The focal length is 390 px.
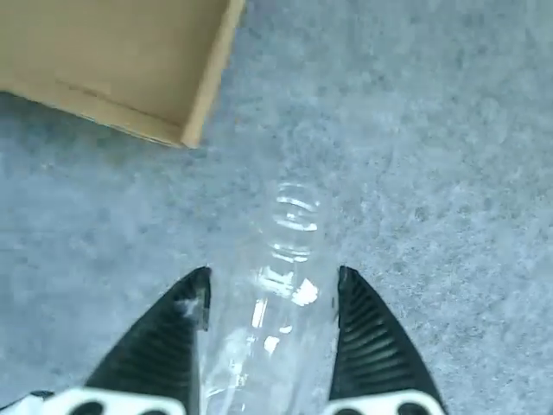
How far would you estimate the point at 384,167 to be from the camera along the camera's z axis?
0.220 meters

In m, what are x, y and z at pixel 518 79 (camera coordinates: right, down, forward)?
(0.127, -0.070, 0.213)

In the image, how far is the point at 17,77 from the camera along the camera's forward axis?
19.2 cm

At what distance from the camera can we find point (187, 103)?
20.1 centimetres

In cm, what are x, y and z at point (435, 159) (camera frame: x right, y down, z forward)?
(8.4, -2.7, 22.1)

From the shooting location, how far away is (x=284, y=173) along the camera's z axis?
0.216m

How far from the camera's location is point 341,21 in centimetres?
19.7

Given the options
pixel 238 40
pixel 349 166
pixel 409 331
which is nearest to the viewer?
pixel 238 40

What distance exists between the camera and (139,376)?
0.079 m

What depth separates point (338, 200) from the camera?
0.732 ft

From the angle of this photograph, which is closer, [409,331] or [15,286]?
[15,286]

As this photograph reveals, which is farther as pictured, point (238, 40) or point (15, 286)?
point (15, 286)

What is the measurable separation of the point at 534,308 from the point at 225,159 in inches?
8.64

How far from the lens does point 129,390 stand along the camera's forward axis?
76 millimetres

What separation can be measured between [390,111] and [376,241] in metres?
0.075

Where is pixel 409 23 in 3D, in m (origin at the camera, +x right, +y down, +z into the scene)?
(0.063, -0.094, 0.200)

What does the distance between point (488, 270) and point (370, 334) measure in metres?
0.183

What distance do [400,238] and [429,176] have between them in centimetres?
3.9

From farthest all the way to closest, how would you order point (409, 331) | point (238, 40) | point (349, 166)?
point (409, 331) → point (349, 166) → point (238, 40)

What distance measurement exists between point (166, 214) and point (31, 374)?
13.6 cm

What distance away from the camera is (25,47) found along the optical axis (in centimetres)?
18.8

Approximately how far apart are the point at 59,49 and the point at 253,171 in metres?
0.111

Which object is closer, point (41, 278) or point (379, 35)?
point (379, 35)
